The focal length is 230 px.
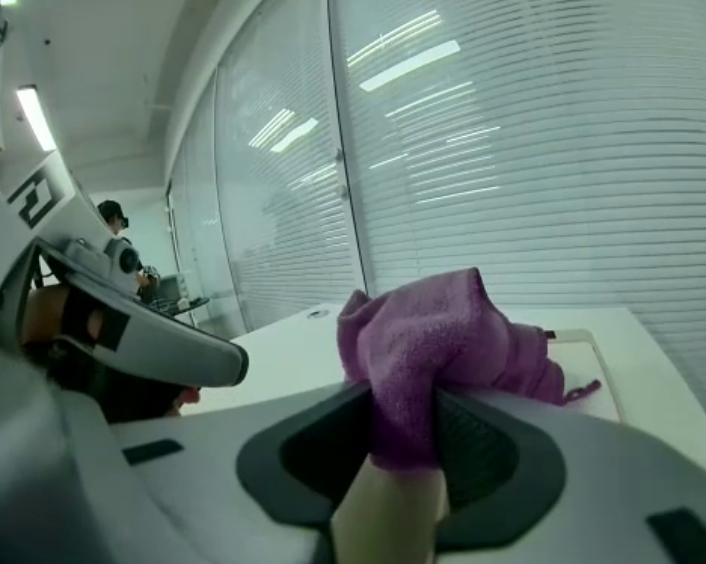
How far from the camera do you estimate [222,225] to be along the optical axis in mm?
1369

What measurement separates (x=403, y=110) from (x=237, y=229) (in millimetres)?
1079

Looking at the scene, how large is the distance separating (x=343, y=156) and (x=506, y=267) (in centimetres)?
51.6

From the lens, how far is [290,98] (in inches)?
27.55

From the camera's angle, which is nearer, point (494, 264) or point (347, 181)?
point (494, 264)

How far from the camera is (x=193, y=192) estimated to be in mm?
1791

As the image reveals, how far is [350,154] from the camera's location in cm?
58.8

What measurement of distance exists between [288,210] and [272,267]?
0.301m

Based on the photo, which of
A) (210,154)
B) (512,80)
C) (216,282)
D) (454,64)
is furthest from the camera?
(216,282)

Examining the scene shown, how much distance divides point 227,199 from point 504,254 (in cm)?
141.9

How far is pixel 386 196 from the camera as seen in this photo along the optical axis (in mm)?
549

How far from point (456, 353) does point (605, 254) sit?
44.1 cm

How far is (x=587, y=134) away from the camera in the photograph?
216 millimetres

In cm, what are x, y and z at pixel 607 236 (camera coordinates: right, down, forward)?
(44.7, -7.4, 24.5)

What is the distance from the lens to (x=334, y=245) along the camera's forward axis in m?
0.712

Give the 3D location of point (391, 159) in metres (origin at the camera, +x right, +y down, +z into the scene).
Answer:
(0.087, -0.305, 0.510)

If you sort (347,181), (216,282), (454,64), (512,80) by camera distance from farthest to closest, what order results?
(216,282) > (347,181) > (454,64) > (512,80)

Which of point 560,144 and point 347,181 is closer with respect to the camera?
point 560,144

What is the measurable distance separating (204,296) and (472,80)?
8.456 feet

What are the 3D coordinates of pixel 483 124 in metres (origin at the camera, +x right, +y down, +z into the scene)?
(0.250, -0.317, 0.342)

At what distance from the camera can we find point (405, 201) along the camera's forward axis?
51.9cm

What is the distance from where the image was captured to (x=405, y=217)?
1.745 feet

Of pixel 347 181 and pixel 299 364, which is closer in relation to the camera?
pixel 299 364
